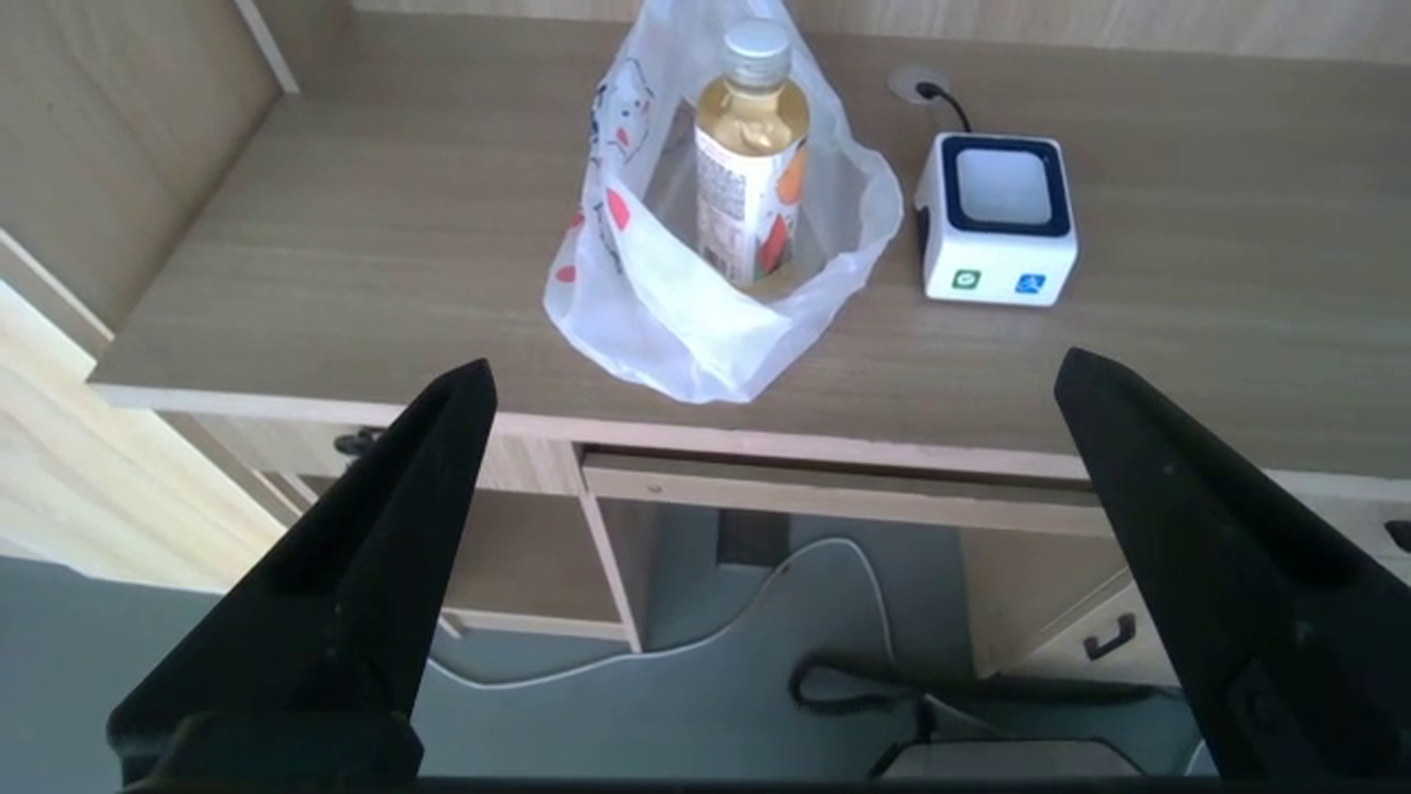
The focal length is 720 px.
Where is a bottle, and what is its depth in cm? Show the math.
Pixel: (752, 109)
Edges: (697, 157), (805, 157)
Apparent size = 805 − 697 = 108 px
Actual size ≈ 6.6 cm
Distance from the camera = focal length × actual size ÷ apparent size = 720 × 6.6 ÷ 108 = 44.0 cm
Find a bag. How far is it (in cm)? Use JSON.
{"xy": [644, 307], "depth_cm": 46.8}
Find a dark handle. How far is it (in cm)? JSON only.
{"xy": [1099, 649], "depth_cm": 79.2}
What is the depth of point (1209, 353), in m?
0.506
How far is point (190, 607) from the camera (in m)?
1.179
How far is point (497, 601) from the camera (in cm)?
100.4
